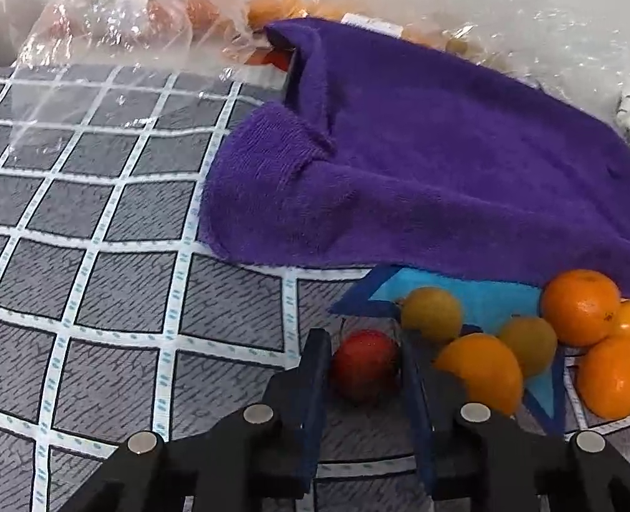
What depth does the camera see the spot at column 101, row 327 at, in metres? 0.119
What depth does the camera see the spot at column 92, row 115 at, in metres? 0.187
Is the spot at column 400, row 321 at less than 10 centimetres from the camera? no
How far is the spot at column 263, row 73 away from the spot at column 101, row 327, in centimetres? 21.7
